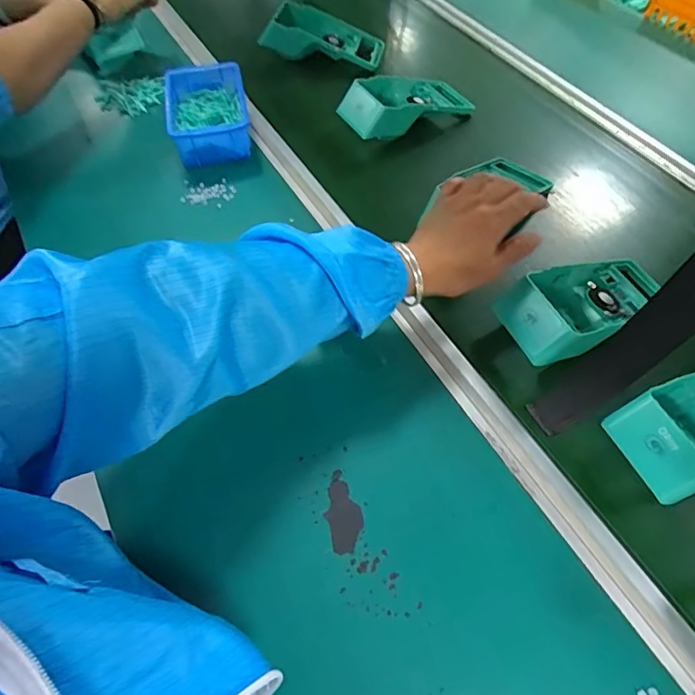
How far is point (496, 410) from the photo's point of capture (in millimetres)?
440

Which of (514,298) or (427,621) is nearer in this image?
(427,621)

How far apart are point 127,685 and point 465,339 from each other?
38.5 centimetres

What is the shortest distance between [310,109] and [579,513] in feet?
2.274

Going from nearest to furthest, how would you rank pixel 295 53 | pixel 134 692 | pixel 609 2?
1. pixel 134 692
2. pixel 295 53
3. pixel 609 2

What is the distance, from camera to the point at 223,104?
0.650m

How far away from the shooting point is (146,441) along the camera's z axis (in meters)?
0.346

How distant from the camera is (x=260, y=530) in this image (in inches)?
14.97

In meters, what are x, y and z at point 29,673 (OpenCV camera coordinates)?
(-0.111, 0.114, 0.171)

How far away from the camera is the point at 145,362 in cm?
29.1

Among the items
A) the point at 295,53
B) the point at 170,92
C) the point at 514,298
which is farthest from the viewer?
the point at 295,53

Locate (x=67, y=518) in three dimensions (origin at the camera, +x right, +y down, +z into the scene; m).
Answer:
(-0.150, 0.092, 0.261)

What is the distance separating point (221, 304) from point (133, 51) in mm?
603

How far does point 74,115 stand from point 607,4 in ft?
3.356

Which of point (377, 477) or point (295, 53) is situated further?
point (295, 53)

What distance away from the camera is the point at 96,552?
27.8 cm

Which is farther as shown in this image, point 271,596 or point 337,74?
point 337,74

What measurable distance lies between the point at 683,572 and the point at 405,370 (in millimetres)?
263

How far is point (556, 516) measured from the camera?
15.43 inches

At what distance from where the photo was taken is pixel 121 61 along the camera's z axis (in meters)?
0.706

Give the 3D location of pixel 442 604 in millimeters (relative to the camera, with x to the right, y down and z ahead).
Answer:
(69, 186, 354)

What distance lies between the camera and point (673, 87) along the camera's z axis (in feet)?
3.935

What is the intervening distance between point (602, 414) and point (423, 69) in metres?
1.022
